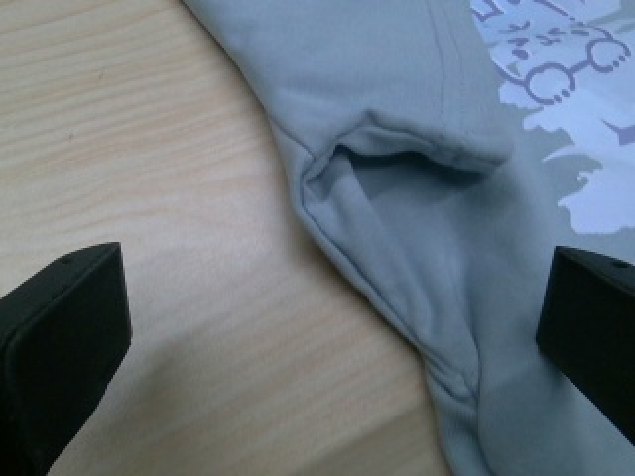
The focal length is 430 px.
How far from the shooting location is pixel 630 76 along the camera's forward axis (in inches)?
6.58

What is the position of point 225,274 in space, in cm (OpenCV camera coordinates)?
(-2.5, 1.0, 11.5)

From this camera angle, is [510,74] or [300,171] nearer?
[300,171]

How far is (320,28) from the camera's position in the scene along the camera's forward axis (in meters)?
0.130

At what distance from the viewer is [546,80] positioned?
0.525 ft

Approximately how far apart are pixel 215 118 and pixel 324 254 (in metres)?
0.060

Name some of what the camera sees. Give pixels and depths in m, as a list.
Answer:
- folded sleeve [399, 169]: 0.119 m

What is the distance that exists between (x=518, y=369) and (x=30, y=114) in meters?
0.156

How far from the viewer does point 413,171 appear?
11.9 centimetres

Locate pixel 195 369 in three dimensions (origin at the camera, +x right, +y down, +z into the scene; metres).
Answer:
(-0.030, 0.032, 0.103)

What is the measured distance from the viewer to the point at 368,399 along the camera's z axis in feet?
0.344

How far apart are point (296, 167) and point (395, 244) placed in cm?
3.4

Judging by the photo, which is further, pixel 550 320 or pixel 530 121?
pixel 530 121

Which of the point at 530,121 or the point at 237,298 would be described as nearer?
the point at 237,298

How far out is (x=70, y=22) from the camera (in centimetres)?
15.6

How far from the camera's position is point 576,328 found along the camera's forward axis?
0.080 m

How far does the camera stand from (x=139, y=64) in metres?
0.149

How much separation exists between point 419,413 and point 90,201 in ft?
0.348
